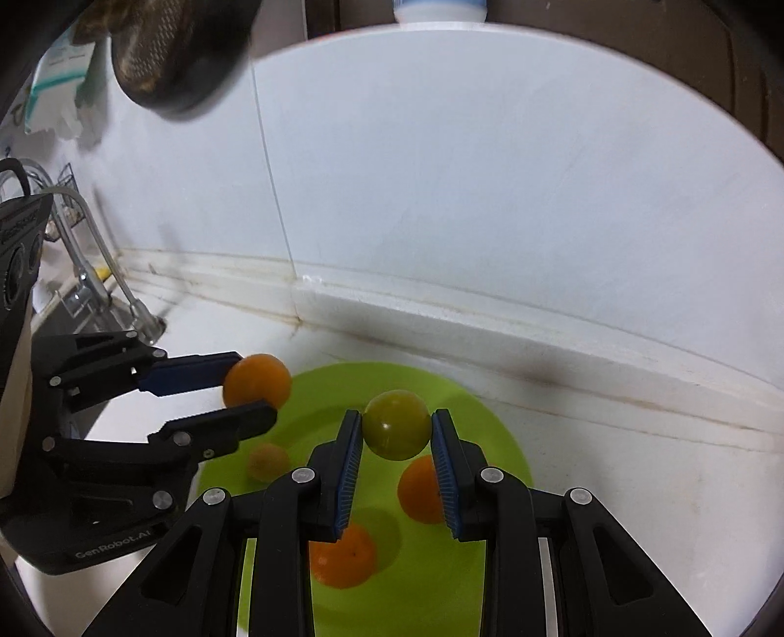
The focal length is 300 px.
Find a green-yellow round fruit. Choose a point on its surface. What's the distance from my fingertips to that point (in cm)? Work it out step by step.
Where the fingertips would meet: pixel (398, 419), depth ≈ 12.9 cm
Green-yellow round fruit: pixel (396, 421), depth ≈ 10.7 cm
Forward = object depth − fingertip depth = 10.7 − 12.9 = -2.2 cm
Right of the fingertips ≈ -0.1 cm
Down from the fingertips ≈ -0.6 cm
Total distance = √(forward² + right² + down²) = √((-2.2)² + (-0.1)² + (-0.6)²) = 2.3 cm
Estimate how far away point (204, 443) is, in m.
0.096
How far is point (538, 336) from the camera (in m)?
0.207
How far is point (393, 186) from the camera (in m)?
0.179
